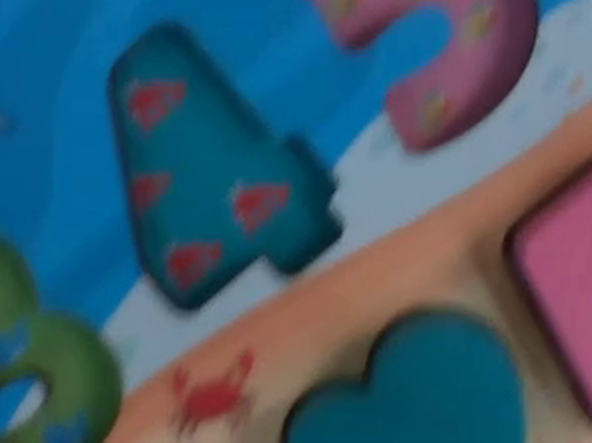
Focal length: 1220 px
Q: Could you tell me how far apart the spot at pixel [89, 219] and the teal heart near [412, 431] really are?
[1] 0.08 metres
[2] 0.06 metres
A: 2
Q: Length of the straight line joining the spot at pixel [283, 207] and the spot at pixel [65, 17]?
[1] 0.07 metres
[2] 0.04 metres
A: 2
Q: Looking at this photo, what's the depth of the teal heart near [412, 431]?
[1] 0.08 metres
[2] 0.18 metres
A: 2
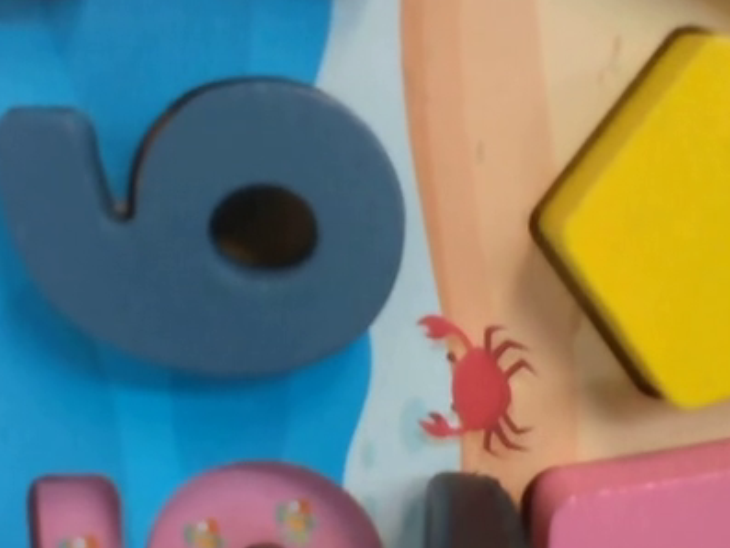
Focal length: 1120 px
Q: Length of the straight line joining the spot at pixel [304, 390] and the spot at pixel [45, 89]?
[1] 0.04 metres
[2] 0.08 metres
A: 1
Q: Looking at this photo, what's the depth of the spot at pixel [330, 491]?
[1] 0.12 metres
[2] 0.27 metres
[3] 0.59 metres
[4] 0.06 metres
A: 1
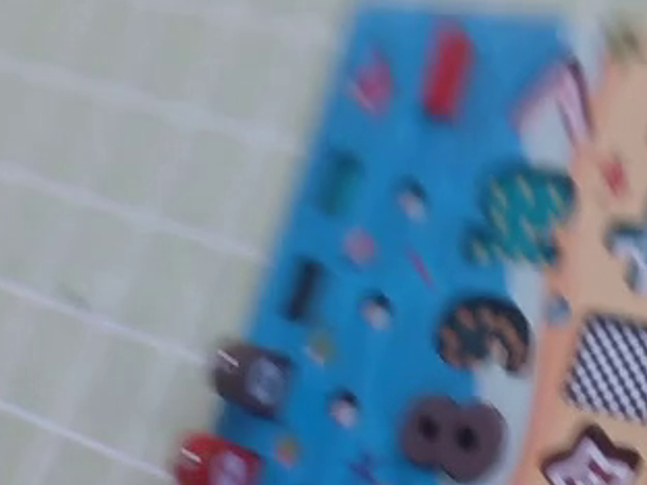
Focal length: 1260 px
Q: Length of the straight line joining the spot at pixel [536, 7] and the board near [388, 372]?
[1] 0.10 metres
[2] 0.06 metres
[3] 0.04 metres
[4] 0.16 metres
A: 4
Q: Looking at this photo, what's the depth of the board near [388, 372]?
[1] 0.23 metres
[2] 0.47 metres
[3] 0.11 metres
[4] 0.98 metres
A: 2
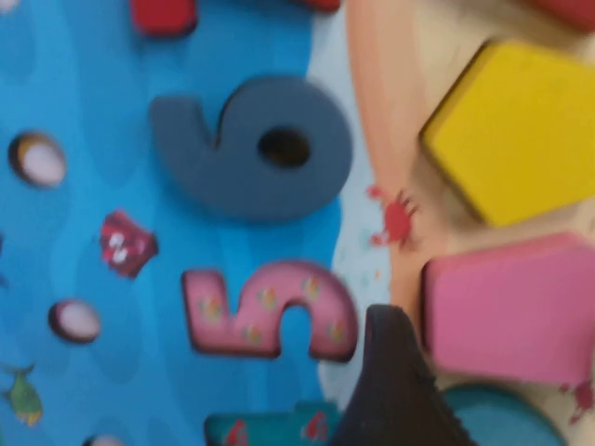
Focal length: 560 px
Q: Length of the straight line joining the spot at pixel [558, 16] and the yellow pentagon near [511, 130]?
[1] 0.04 metres
[2] 0.02 metres
A: 2
Q: Looking at this photo, what's the depth of the yellow pentagon near [511, 130]?
[1] 0.19 metres
[2] 0.11 metres
A: 2
